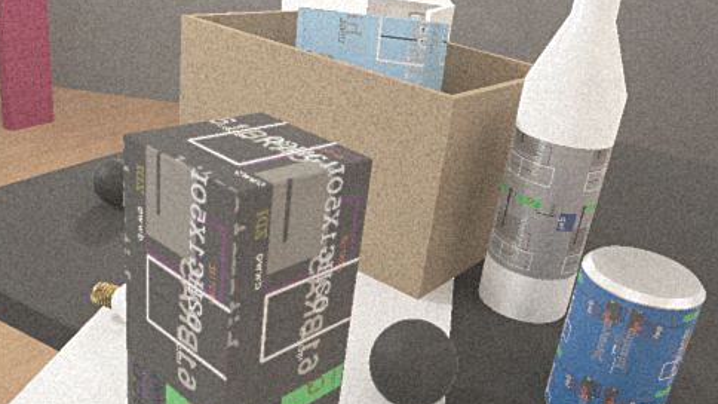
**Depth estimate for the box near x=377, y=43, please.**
657 mm

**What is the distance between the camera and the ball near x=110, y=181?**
651 mm

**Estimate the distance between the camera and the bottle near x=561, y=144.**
512 mm

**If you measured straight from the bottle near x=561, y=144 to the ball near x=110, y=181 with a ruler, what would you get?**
397 mm

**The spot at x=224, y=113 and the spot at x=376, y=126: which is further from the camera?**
The spot at x=224, y=113

